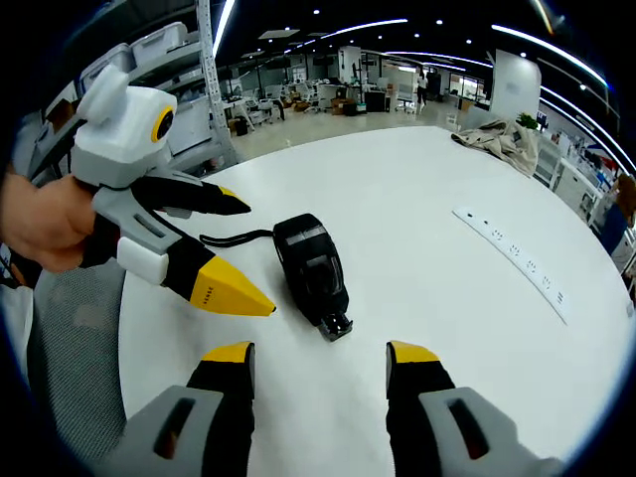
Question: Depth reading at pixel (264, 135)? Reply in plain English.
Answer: The depth of pixel (264, 135) is 10.8 feet.

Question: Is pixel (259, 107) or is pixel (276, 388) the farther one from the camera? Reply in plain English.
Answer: Ranking pixel (259, 107) and pixel (276, 388) by depth, the farther comes out as pixel (259, 107).

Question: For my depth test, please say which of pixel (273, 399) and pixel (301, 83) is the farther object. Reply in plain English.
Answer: In this photo, of pixel (273, 399) and pixel (301, 83), the more distant one is pixel (301, 83).

